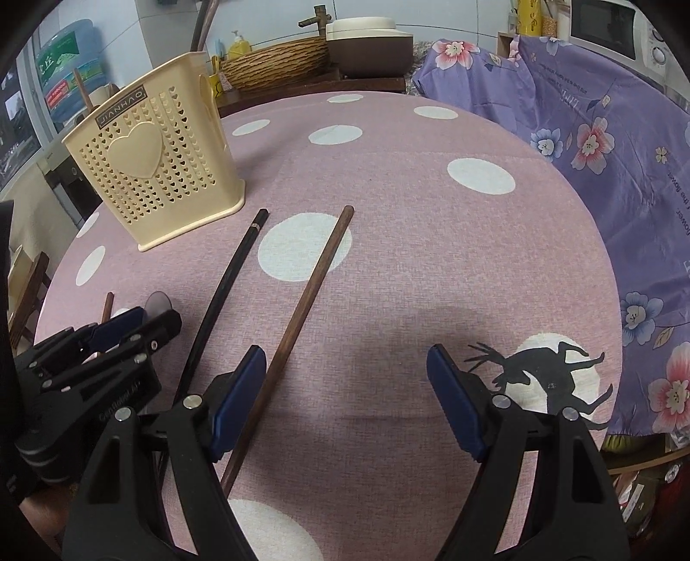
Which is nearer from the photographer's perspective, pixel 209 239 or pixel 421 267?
pixel 421 267

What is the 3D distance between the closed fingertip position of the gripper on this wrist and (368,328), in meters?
0.021

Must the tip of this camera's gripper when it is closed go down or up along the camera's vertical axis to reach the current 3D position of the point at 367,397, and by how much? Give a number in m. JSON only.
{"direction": "down", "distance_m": 0.022}

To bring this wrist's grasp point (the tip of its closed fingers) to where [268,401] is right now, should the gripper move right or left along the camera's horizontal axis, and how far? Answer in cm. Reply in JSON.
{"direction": "left", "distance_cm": 4.2}

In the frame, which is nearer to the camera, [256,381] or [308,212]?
[256,381]

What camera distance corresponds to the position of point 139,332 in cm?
11.2

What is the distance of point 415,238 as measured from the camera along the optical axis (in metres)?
0.181

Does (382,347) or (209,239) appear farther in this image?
(209,239)

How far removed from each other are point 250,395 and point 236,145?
0.378 metres

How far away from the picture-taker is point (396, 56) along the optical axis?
0.493m

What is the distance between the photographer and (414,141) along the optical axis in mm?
277

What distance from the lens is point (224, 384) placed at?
82 mm

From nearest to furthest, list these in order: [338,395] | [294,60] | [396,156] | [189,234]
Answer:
1. [338,395]
2. [189,234]
3. [396,156]
4. [294,60]

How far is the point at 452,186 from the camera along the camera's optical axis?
21.5cm

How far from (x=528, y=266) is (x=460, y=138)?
20.9 cm

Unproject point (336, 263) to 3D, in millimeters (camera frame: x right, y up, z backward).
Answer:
(-6, 10, -175)

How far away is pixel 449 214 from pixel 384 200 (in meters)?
0.054

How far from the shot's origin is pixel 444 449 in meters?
0.099

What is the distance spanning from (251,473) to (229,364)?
6.5cm

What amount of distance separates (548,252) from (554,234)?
0.028 m

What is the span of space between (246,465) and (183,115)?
23.2 cm

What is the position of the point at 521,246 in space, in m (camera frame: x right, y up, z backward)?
(0.130, 0.024, -0.165)

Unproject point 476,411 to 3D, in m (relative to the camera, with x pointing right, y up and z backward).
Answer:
(0.041, -0.041, -0.068)

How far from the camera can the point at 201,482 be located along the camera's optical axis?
0.135 feet

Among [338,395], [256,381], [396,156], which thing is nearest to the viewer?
[256,381]

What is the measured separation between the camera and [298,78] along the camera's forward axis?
624 mm

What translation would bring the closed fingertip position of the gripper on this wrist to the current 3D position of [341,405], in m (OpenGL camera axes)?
(-0.003, -0.026, 0.009)
